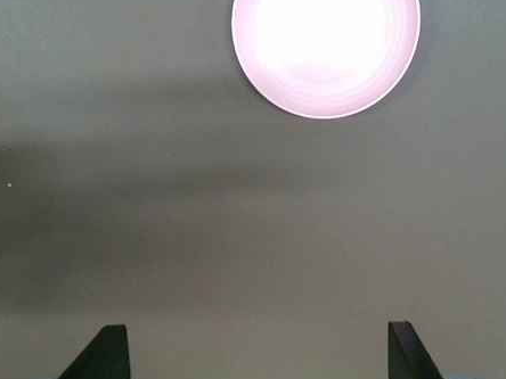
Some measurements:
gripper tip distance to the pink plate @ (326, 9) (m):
0.387
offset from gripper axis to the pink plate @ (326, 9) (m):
0.055 right, then 0.194 up
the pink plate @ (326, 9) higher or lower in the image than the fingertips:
higher
